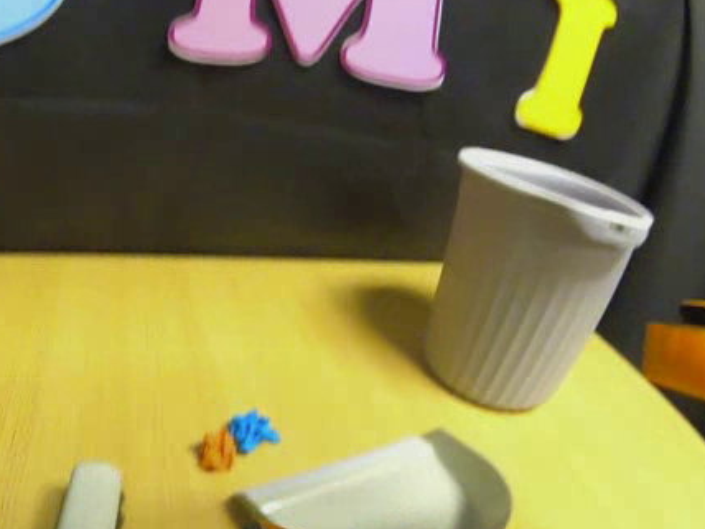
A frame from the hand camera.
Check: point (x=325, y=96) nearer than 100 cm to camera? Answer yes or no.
yes

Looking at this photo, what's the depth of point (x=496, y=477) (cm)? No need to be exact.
Looks like 38 cm.

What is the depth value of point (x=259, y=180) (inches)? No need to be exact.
Roughly 26 in.

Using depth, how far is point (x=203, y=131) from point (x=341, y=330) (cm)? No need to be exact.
About 31 cm, straight-line.

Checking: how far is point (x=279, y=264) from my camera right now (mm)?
That's 753 mm.

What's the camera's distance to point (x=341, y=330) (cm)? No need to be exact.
Estimated at 61 cm.

